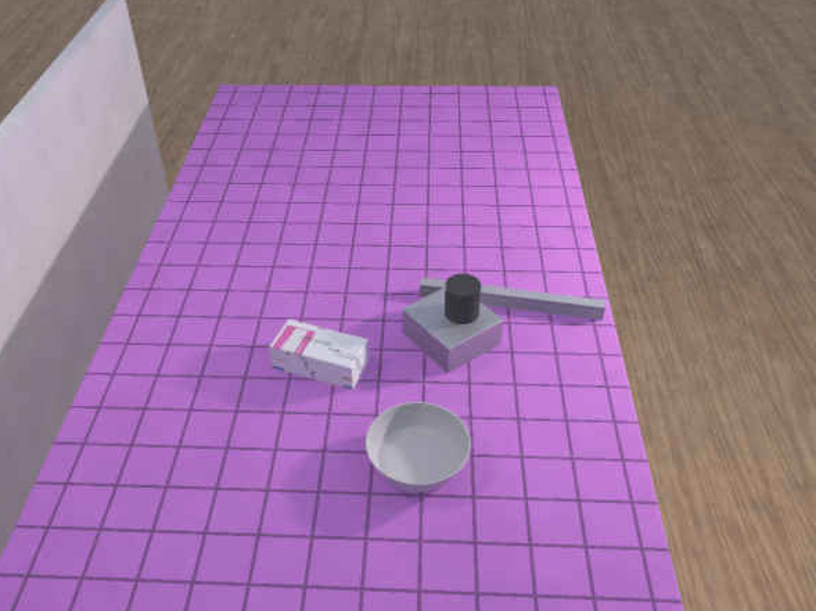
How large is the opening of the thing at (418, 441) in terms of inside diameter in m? 0.092
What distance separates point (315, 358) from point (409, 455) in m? 0.138
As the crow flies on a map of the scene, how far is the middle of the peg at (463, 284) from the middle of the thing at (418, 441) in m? 0.170
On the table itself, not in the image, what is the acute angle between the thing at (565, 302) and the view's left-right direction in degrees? 11
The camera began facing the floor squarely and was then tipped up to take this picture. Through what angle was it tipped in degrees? 49
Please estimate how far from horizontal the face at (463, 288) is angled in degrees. 2
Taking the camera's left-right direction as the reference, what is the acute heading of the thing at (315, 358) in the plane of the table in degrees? 20
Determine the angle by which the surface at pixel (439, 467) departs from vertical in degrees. 90
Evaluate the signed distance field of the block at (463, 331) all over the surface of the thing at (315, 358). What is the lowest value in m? 0.054
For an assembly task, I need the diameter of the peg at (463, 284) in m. 0.036
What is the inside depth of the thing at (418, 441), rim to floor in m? 0.022
